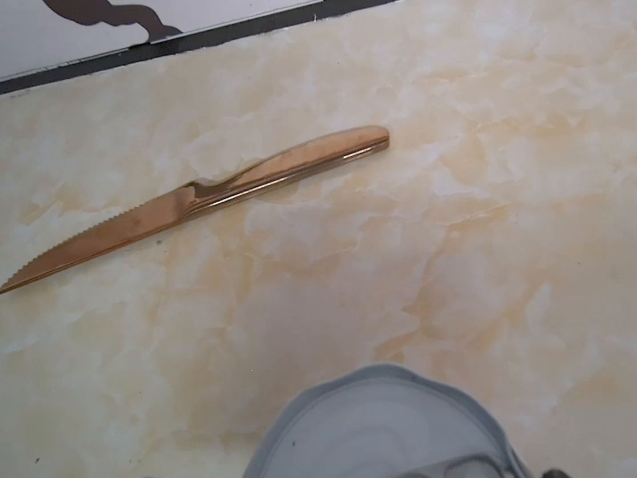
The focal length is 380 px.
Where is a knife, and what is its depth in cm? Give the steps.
Location: (329, 151)
Endpoints: (27, 264), (385, 128)
Size in the image = sqrt((385 - 27)**2 + (264 - 128)**2) = 383 px
Actual size ~ 20.2 cm
Distance from the camera = focal length * actual size / size in the image = 380 * 20.2 / 383 = 20.0 cm
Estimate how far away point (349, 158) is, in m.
0.196
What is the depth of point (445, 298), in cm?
16.6
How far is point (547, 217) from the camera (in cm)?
17.1
